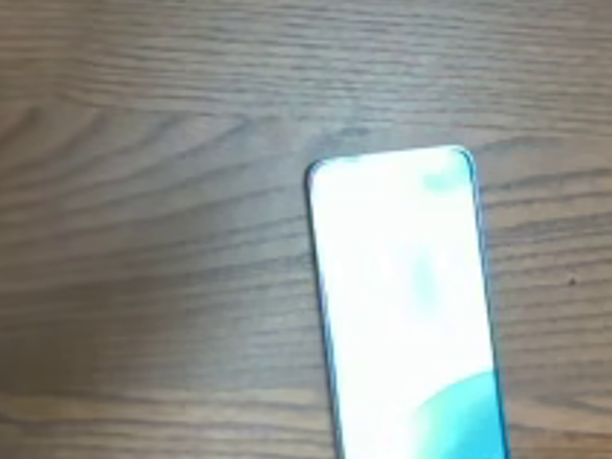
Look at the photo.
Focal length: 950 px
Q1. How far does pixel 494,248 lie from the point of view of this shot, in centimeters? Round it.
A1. I'd say 44cm.

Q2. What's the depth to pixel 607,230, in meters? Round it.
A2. It's roughly 0.45m from the lens.

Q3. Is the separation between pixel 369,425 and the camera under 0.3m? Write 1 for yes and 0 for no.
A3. 0

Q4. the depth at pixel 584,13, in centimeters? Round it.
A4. Around 45cm.

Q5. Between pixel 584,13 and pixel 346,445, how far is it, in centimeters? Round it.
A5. 23cm

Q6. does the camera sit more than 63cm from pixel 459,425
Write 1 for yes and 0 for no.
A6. 0

